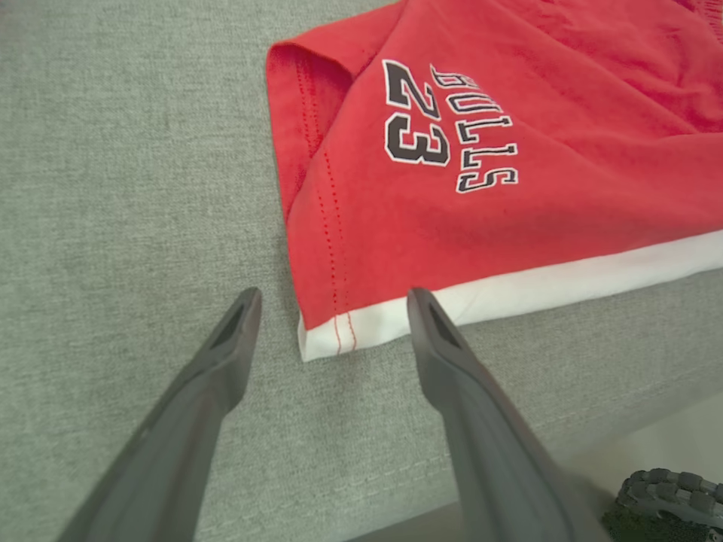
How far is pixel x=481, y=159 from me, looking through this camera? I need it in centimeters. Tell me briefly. Approximately 14.3cm.
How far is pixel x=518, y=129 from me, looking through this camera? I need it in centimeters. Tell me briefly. Approximately 15.1cm.
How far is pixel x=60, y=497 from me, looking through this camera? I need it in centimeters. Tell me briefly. Approximately 9.3cm.
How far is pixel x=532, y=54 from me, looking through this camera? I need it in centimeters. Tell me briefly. Approximately 17.6cm.
